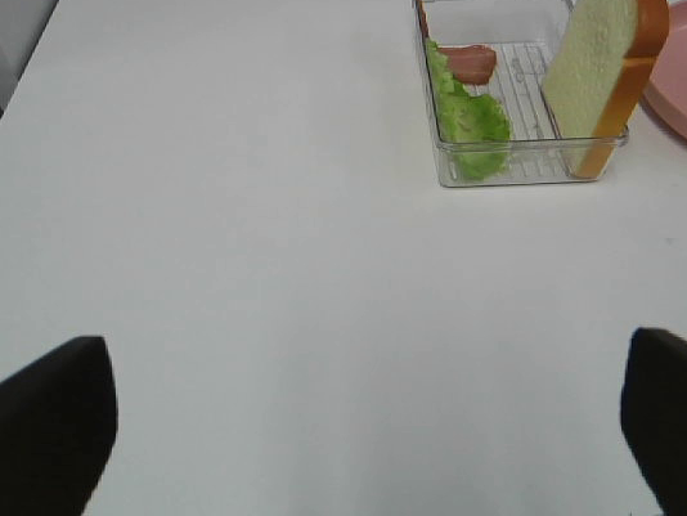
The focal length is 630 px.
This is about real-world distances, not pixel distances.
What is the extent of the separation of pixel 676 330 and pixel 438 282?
0.149 metres

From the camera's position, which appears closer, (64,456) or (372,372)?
(64,456)

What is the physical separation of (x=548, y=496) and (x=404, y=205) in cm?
21.0

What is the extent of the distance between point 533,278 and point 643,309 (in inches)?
2.76

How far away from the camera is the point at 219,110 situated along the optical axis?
522 millimetres

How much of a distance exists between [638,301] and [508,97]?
0.681ft

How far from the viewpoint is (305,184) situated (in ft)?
1.551

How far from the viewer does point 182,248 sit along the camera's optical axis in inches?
17.35

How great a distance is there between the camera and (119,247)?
1.453 ft

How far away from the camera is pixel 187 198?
0.467 m

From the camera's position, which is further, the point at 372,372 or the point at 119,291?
the point at 119,291

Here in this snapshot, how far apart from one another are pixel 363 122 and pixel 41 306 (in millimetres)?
267

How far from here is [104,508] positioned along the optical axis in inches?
13.62

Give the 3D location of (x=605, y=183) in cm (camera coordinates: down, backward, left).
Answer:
(-5.6, -46.7, -19.6)

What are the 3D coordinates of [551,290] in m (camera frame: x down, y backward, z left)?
(0.021, -0.415, -0.136)

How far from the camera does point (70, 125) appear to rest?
514 mm

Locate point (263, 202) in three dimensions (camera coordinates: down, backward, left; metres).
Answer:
(-0.040, -0.463, 0.059)

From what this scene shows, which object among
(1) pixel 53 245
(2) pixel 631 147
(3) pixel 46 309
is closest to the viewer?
(3) pixel 46 309

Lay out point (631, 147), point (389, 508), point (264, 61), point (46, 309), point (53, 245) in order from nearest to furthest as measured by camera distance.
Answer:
1. point (389, 508)
2. point (46, 309)
3. point (53, 245)
4. point (631, 147)
5. point (264, 61)

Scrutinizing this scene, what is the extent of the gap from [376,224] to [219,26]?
27.6 cm

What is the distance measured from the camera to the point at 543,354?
15.29 inches

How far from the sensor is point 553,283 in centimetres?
41.8

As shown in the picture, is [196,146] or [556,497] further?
[196,146]
